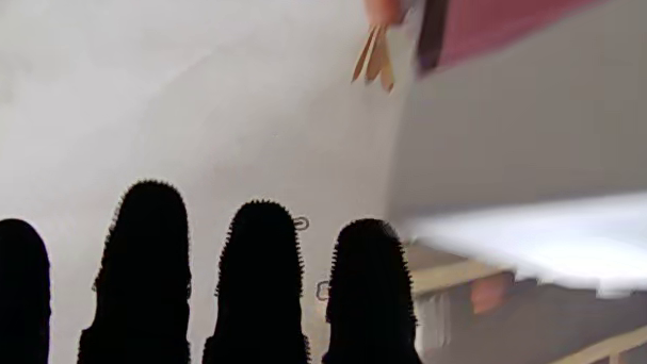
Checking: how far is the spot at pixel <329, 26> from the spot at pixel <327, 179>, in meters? Between the spot at pixel <329, 26> and the spot at pixel <327, 179>, the distance is 0.183 m.
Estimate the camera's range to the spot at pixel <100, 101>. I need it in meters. From the viewpoint of this photo, the spot at pixel <100, 101> is 0.584 m away.
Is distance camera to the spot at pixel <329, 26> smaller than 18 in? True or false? False.
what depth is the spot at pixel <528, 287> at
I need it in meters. The z-distance from the camera to the spot at pixel <528, 287> is 0.932 m.
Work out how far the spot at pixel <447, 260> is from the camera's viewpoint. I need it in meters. Seen from the camera, the spot at pixel <447, 260> lies at a depth of 0.834 m.
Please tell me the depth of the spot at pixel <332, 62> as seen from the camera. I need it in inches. The spot at pixel <332, 62> appears at a camera distance of 28.8 in.
